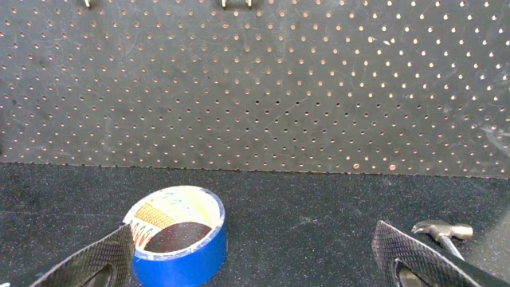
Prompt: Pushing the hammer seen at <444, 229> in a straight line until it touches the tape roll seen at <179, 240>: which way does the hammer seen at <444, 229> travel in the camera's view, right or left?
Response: left

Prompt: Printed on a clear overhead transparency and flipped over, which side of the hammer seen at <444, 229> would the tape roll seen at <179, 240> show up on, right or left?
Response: right

